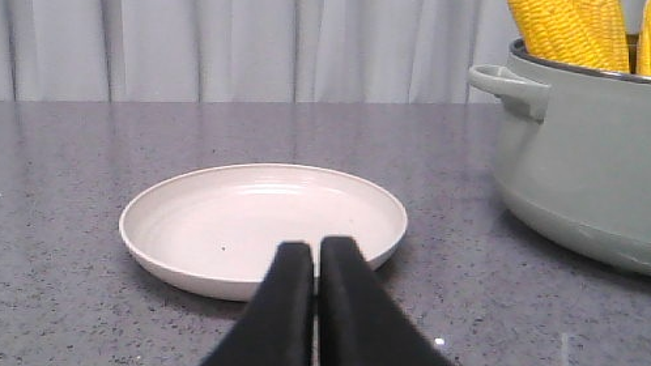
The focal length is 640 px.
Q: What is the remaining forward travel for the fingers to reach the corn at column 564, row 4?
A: 0.365 m.
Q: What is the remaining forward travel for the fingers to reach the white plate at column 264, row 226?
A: 0.309 m.
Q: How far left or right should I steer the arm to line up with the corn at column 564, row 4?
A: Right by 0.186 m.
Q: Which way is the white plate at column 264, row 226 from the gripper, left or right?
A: Left.
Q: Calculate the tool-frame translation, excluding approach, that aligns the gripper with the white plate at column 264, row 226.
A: Left by 0.032 m, down by 0.177 m.
